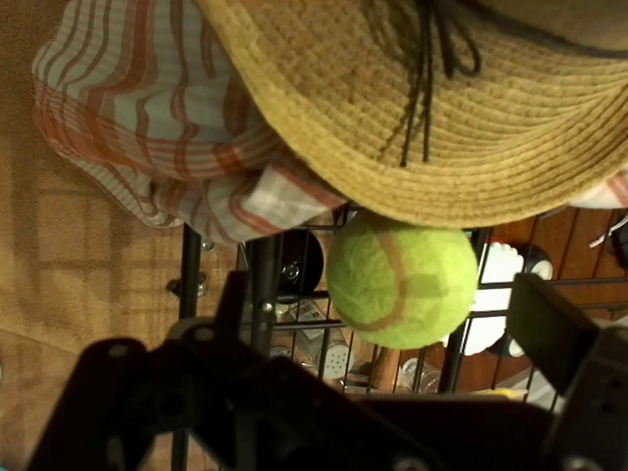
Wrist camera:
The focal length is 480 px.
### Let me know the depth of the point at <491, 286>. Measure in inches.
21.1 in.

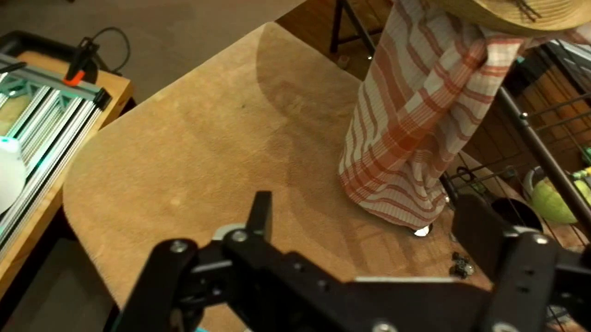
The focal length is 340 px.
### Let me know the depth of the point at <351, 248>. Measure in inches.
23.1 in.

